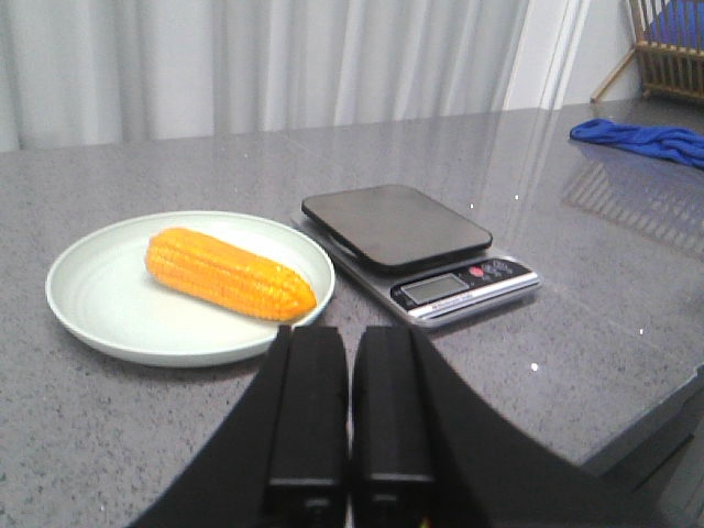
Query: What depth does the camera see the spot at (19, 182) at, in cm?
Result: 56.5
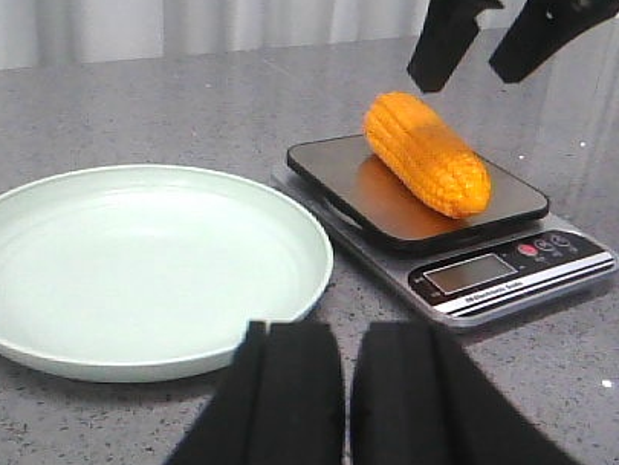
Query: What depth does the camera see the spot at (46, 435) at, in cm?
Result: 32.2
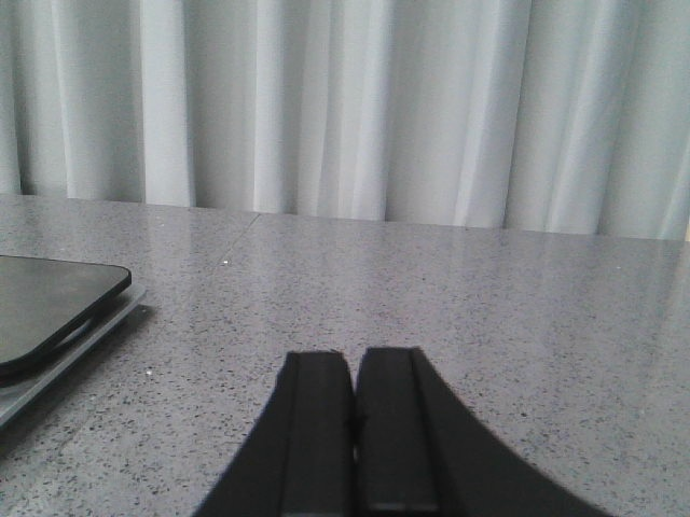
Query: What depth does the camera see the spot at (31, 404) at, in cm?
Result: 29.0
